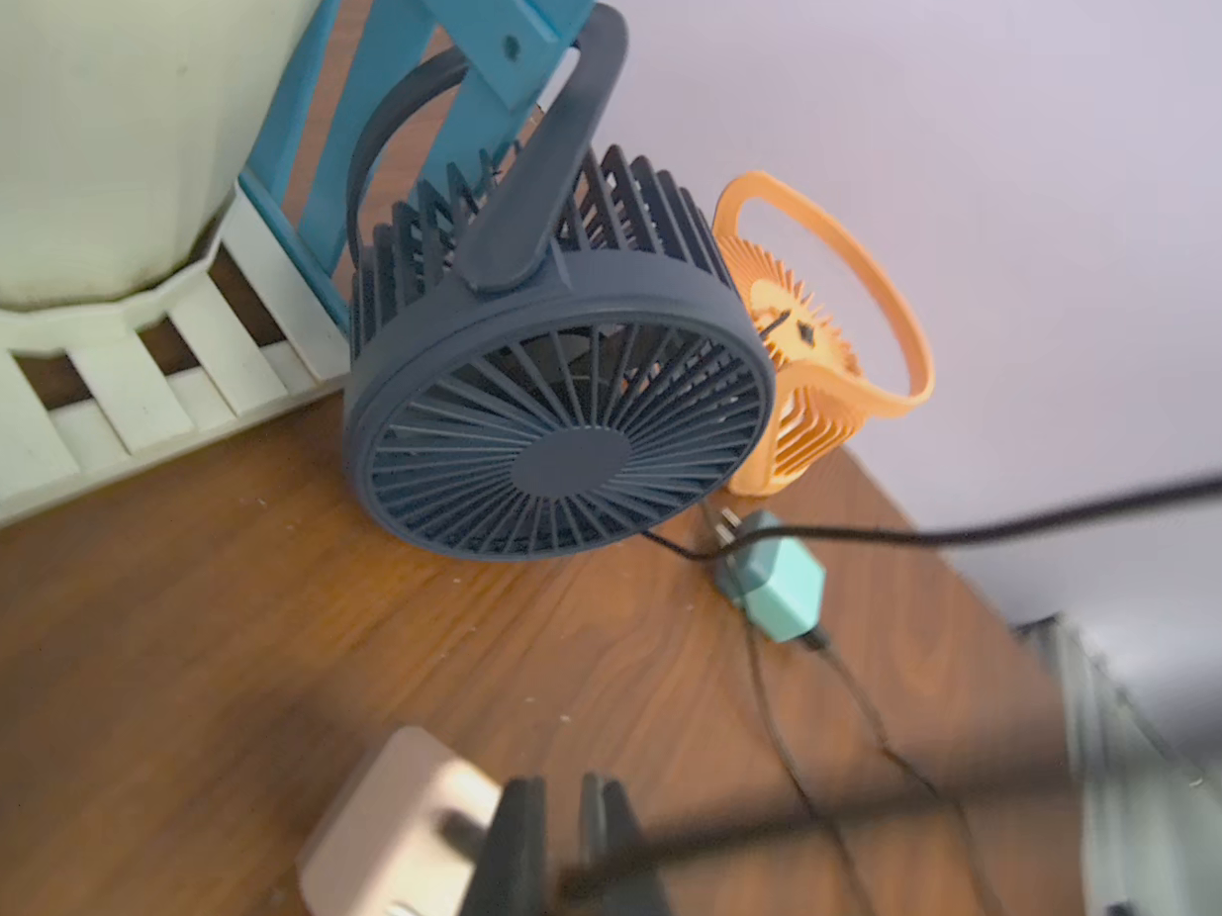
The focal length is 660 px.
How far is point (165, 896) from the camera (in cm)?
14.5
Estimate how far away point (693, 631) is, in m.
0.275
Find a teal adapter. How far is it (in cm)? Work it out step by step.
Pixel: (770, 579)
Edges: (745, 549), (818, 625)
Apparent size = √((818 − 745)² + (625 − 549)²) = 105 px
Real size ≈ 4.4 cm
Depth = focal length × real size / apparent size = 660 × 4.4 / 105 = 27.7 cm
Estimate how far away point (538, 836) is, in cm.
8.0
